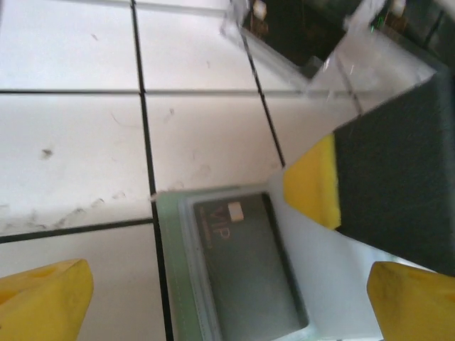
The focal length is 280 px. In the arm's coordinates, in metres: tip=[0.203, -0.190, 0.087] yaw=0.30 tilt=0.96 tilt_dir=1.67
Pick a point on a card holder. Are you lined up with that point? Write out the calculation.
Card holder: at (170, 269)
Going straight down, the gripper lands at: (190, 291)
Offset right in the picture ≈ -0.013 m
Offset up in the picture ≈ 0.012 m
Picture right, in the arm's axes = (cos(yaw), sin(yaw)) = (cos(0.30), sin(0.30)) = (0.955, 0.296)
Picture up, in the arm's axes = (-sin(yaw), cos(yaw)) = (-0.296, 0.955)
Move = offset right × picture right + offset up × picture up = -0.013 × (0.955, 0.296) + 0.012 × (-0.296, 0.955) = (-0.016, 0.008) m
New position = tip + move = (0.203, -0.190) + (-0.016, 0.008) = (0.187, -0.182) m
Distance to move = √((-0.016)² + 0.008²) = 0.018 m
Lined up (within 0.02 m)? 0.018 < 0.02, so yes
